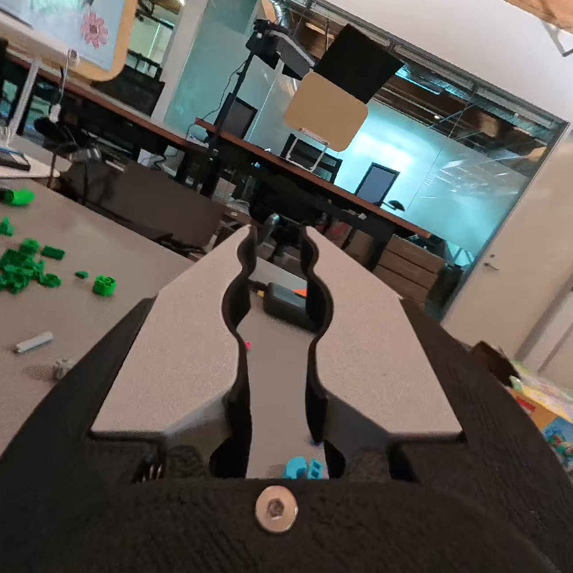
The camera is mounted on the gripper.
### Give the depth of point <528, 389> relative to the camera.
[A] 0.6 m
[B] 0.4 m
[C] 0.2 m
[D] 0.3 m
B

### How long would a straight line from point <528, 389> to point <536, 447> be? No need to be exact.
0.4 m

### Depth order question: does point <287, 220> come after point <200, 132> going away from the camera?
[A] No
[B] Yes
A

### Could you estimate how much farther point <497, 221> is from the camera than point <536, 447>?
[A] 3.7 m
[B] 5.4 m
A

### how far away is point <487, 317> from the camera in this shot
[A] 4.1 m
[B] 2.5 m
A

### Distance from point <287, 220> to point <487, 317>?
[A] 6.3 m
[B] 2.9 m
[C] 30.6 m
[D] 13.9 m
B

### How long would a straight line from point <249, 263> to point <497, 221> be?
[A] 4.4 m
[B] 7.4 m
A

